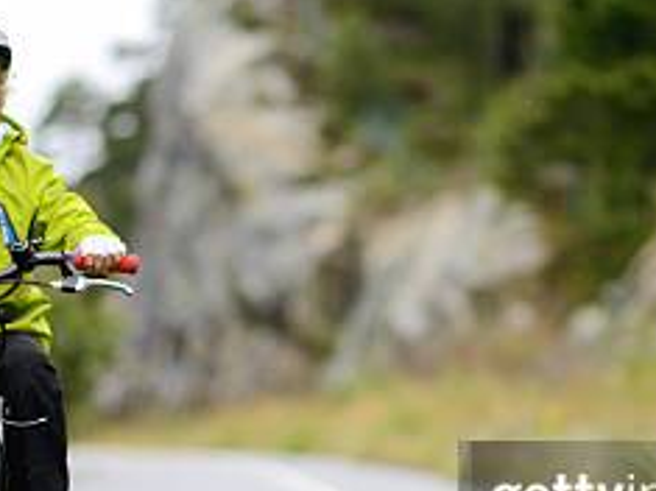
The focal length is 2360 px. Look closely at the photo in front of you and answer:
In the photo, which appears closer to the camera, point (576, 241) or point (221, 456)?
point (221, 456)

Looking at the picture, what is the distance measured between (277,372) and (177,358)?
792 centimetres

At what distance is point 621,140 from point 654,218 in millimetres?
1736

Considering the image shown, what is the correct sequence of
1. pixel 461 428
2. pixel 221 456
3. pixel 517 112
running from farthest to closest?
pixel 517 112 > pixel 221 456 > pixel 461 428

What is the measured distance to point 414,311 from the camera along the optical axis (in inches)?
2093

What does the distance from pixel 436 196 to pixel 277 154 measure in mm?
9238

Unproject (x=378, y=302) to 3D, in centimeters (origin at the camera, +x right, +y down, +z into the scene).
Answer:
(121, 138, 5685)

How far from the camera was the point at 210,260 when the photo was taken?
70.3 metres

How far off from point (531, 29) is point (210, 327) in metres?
12.9

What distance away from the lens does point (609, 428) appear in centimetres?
2307

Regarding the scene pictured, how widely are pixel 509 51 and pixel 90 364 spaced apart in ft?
109

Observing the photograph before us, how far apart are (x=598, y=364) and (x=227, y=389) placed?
1428 inches

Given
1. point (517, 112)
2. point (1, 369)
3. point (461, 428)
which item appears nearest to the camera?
point (1, 369)

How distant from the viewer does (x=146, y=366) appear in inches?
2967

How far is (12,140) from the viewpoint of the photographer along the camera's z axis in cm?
727

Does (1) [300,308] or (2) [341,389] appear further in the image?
(1) [300,308]

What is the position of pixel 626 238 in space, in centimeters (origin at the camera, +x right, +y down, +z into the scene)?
(602, -14, 4766)

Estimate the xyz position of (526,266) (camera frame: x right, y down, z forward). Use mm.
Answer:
(4254, 451, 50690)

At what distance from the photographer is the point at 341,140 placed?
67.5 metres

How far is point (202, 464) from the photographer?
109 ft

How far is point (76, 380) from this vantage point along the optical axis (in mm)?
35693

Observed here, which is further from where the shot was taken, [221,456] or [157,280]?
[157,280]

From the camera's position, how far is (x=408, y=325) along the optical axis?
2089 inches
